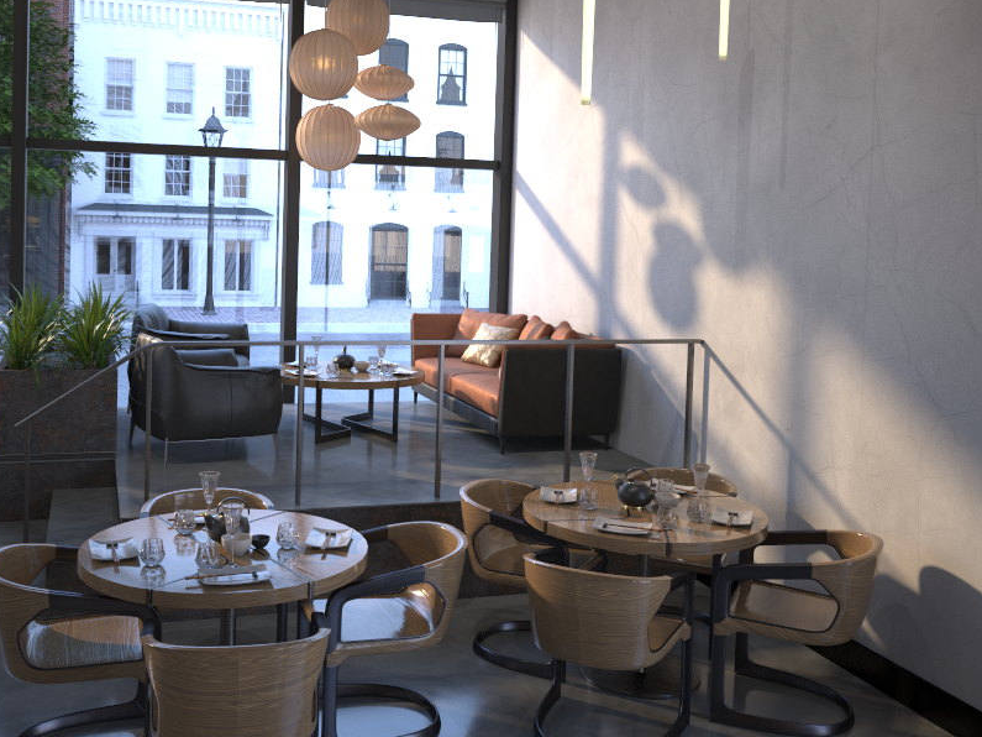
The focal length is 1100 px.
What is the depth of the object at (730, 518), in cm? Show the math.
Opposite edges: (711, 515), (752, 520)
Actual size ≈ 18.4 cm
Apparent size = √((752 − 711)² + (520 − 515)²) = 41 px
Distance = focal length × actual size / apparent size = 1100 × 18.4 / 41 = 493.7 cm
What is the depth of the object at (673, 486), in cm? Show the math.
Opposite edges: (642, 483), (695, 486)
Actual size ≈ 26.0 cm
Apparent size = √((695 − 642)² + (486 − 483)²) = 53 px
Distance = focal length × actual size / apparent size = 1100 × 26.0 / 53 = 539.6 cm
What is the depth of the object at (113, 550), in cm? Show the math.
Opposite edges: (90, 552), (138, 550)
Actual size ≈ 18.1 cm
Apparent size = √((138 − 90)² + (552 − 550)²) = 48 px
Distance = focal length × actual size / apparent size = 1100 × 18.1 / 48 = 414.8 cm
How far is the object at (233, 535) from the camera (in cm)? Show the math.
Opposite edges: (230, 499), (232, 564)
Actual size ≈ 23.4 cm
Apparent size = √((232 − 230)² + (564 − 499)²) = 65 px
Distance = focal length × actual size / apparent size = 1100 × 23.4 / 65 = 396.0 cm
